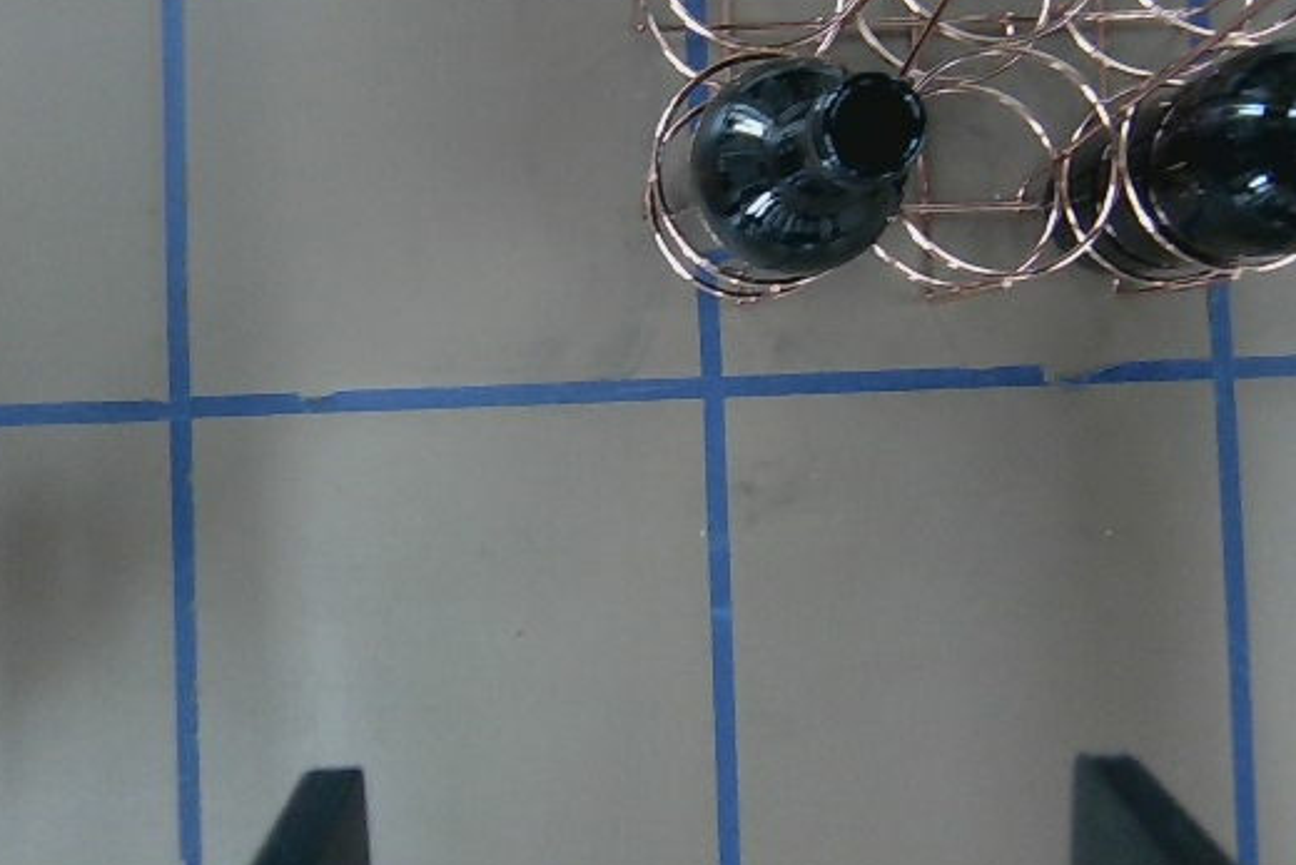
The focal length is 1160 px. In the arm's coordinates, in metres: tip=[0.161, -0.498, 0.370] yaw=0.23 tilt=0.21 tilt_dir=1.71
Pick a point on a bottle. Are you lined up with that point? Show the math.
Bottle: at (773, 180)
Spot straight below the gripper: (644, 564)
Offset right in the image ≈ 0.039 m
Offset up in the image ≈ 0.131 m
Image right, in the arm's axes = (cos(yaw), sin(yaw)) = (cos(0.23), sin(0.23)) = (0.974, 0.228)
Image up, in the arm's axes = (-sin(yaw), cos(yaw)) = (-0.228, 0.974)
Move = offset right × image right + offset up × image up = 0.039 × (0.974, 0.228) + 0.131 × (-0.228, 0.974) = (0.008, 0.136) m
New position = tip + move = (0.161, -0.498) + (0.008, 0.136) = (0.169, -0.362) m
Length of the move = √(0.008² + 0.136²) = 0.136 m
Lined up (within 0.02 m)? 0.136 ≥ 0.02, so no
